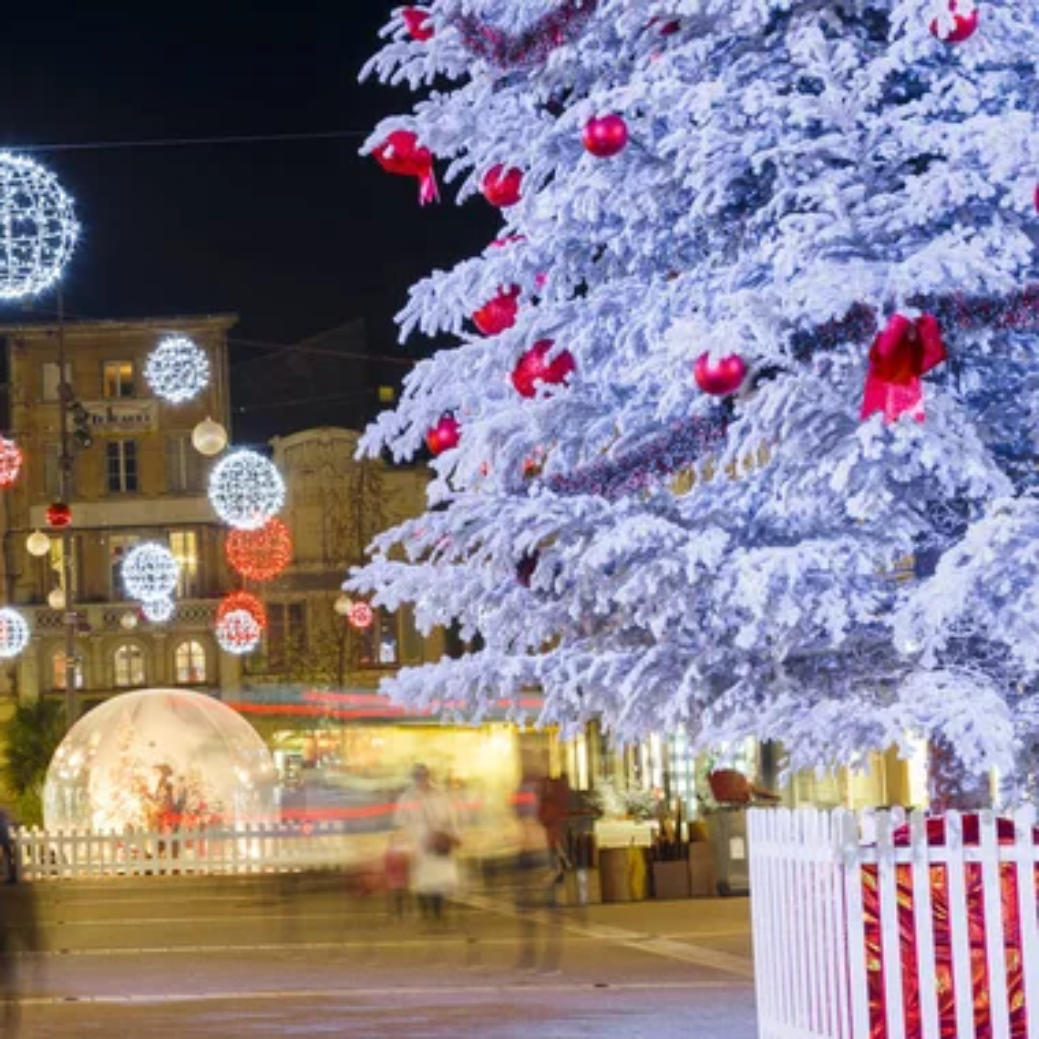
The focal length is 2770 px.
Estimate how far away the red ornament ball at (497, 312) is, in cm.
1414.8
